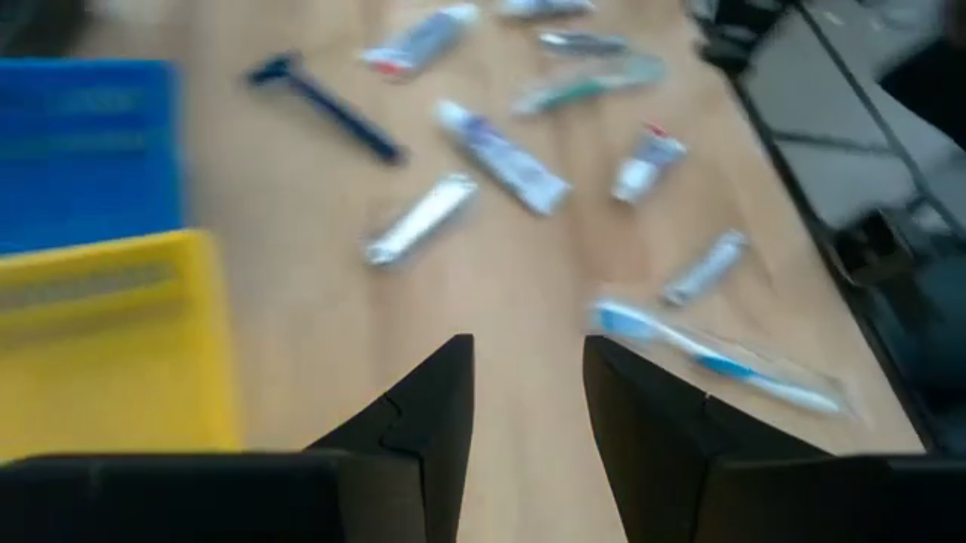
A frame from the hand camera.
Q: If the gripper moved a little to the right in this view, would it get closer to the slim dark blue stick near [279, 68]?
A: No
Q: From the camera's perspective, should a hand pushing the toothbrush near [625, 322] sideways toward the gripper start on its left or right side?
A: Right
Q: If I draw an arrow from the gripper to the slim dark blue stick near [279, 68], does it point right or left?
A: Left
